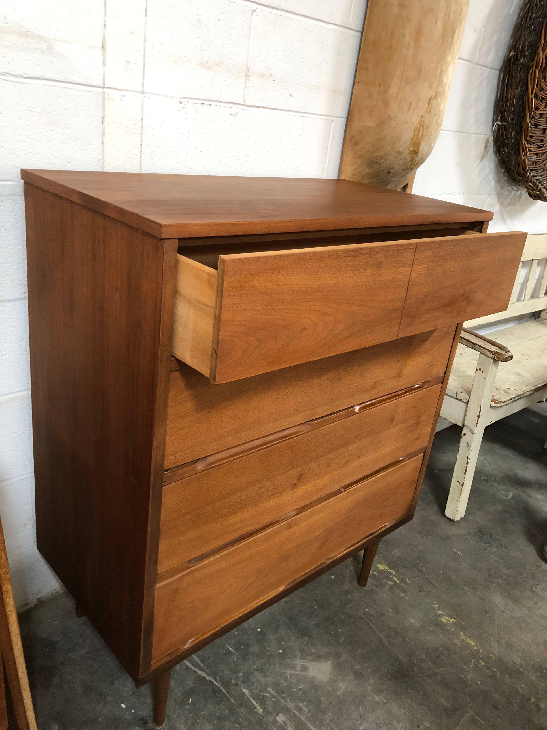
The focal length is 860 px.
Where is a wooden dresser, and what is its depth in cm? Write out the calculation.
Position in the image: (235, 385)
Edge pixels: (78, 608), (380, 192)
Size in the image = √((380 − 78)² + (608 − 192)²) = 514 px
Real size ≈ 121.0 cm
Distance from the camera = focal length × real size ÷ size in the image = 860 × 121.0 ÷ 514 = 202.5 cm
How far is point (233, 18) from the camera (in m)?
2.305
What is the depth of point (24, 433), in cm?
239.5
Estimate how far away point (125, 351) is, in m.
1.845
